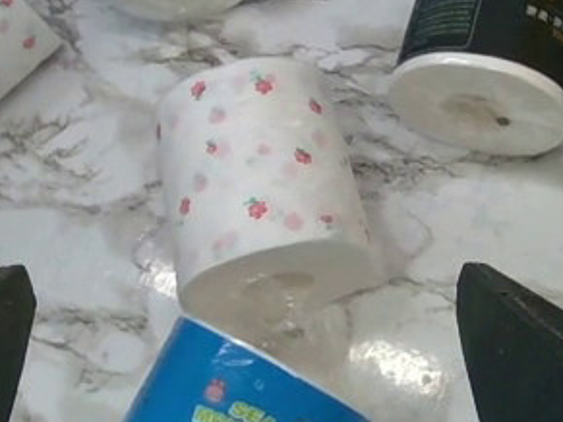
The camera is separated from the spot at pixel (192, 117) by 41.1cm.
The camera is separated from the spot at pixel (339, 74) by 51.5cm.
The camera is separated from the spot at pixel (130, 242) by 51.3cm.
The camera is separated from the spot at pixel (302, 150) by 39.5cm.
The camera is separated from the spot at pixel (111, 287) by 50.5cm.
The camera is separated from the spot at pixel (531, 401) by 10.7cm.
